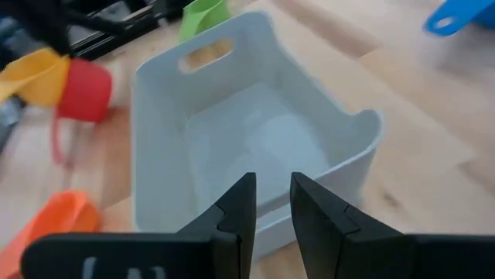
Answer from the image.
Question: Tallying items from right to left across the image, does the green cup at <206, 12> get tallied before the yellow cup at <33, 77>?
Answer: Yes

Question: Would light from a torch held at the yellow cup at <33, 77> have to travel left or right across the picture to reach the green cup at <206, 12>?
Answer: Right

